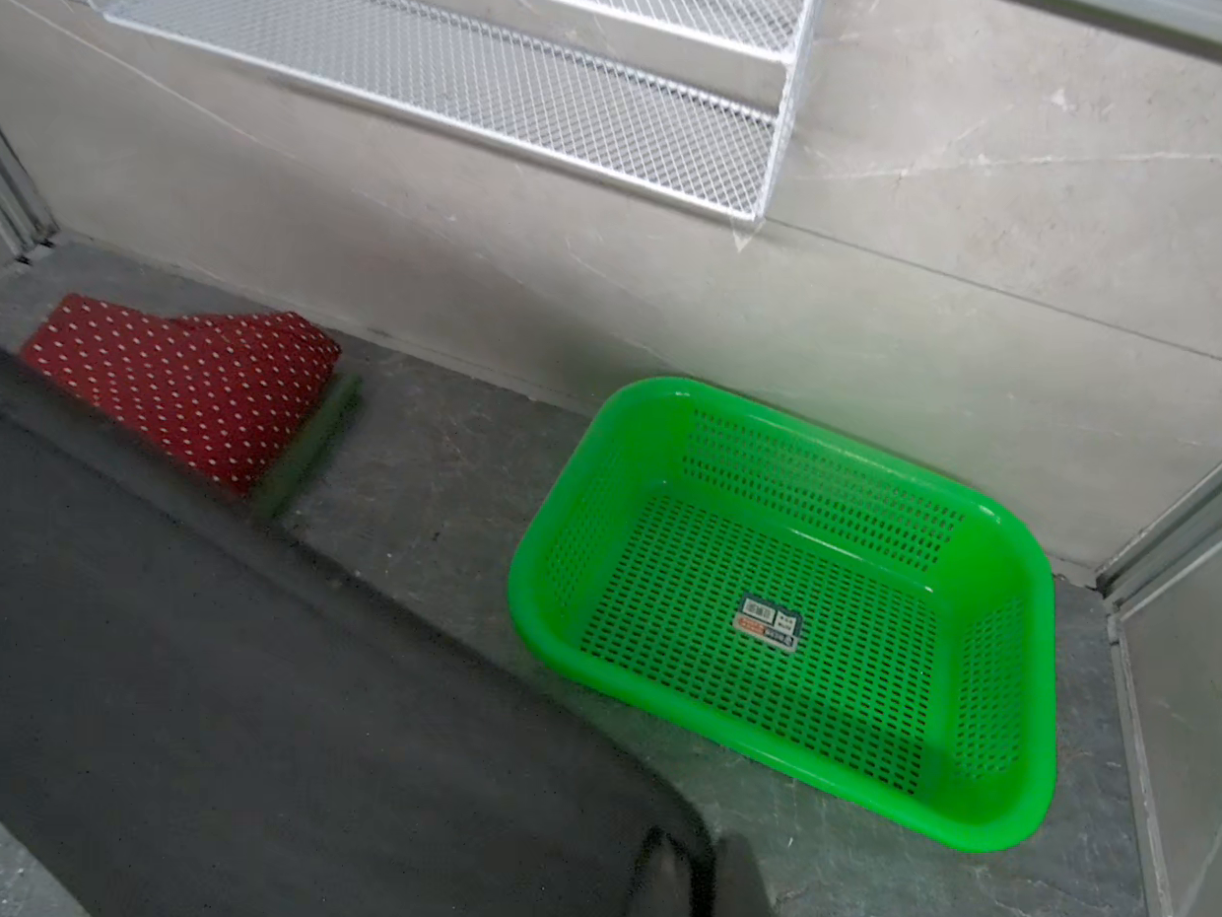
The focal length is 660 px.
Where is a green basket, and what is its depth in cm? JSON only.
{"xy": [759, 578], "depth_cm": 56.4}
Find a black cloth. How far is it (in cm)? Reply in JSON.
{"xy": [82, 680], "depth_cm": 11.8}
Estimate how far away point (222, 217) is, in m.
0.636
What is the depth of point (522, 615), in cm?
42.2
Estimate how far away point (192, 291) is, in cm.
66.1
